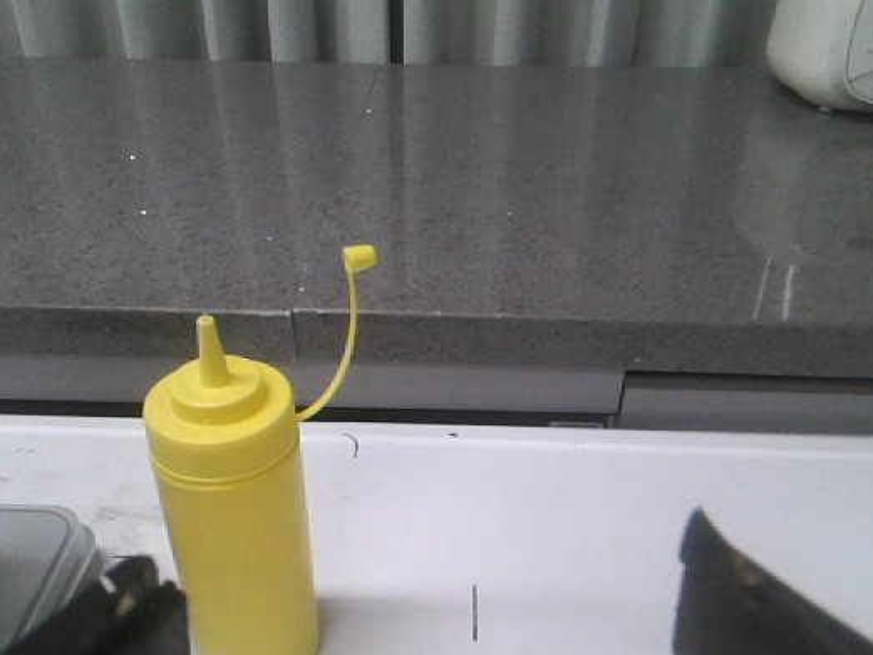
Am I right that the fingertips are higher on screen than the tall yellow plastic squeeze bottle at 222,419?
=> No.
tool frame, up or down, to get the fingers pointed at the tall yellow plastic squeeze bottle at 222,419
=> Down.
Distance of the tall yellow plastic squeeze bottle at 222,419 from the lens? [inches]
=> Around 13 inches.
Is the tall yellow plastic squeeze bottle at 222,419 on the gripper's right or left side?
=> Left.
